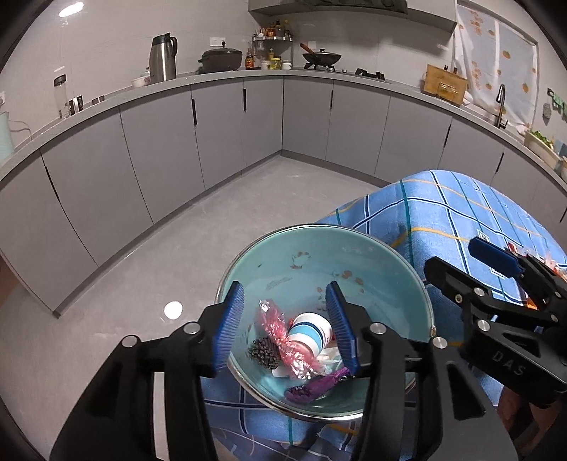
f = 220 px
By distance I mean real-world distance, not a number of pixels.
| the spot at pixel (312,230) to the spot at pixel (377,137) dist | 53 inches. |
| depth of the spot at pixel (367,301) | 12 inches. |
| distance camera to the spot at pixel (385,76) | 53 inches. |
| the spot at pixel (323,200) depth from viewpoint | 54 inches. |
